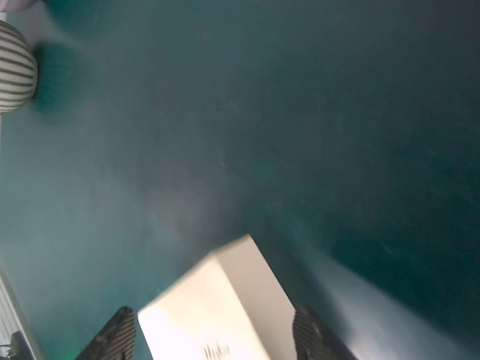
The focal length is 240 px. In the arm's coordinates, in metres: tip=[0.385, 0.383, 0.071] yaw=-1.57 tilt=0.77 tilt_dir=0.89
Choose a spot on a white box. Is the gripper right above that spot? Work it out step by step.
White box: pixel (215, 325)
Where the gripper would land: (225, 310)
Offset right in the picture ≈ -0.004 m
Offset up in the picture ≈ -0.008 m
Picture right, in the arm's axes = (cos(yaw), sin(yaw)) = (cos(-1.57), sin(-1.57)) = (0.001, -1.000)
Picture up, in the arm's axes = (-sin(yaw), cos(yaw)) = (1.000, 0.001)
Move = offset right × picture right + offset up × picture up = -0.004 × (0.001, -1.000) + (-0.008) × (1.000, 0.001) = (-0.008, 0.004) m
Goal = tip + move = (0.385, 0.383) + (-0.008, 0.004) = (0.377, 0.387) m
Distance to move = √((-0.008)² + 0.004²) = 0.009 m
Lined up (within 0.02 m)? 0.009 < 0.02, so yes
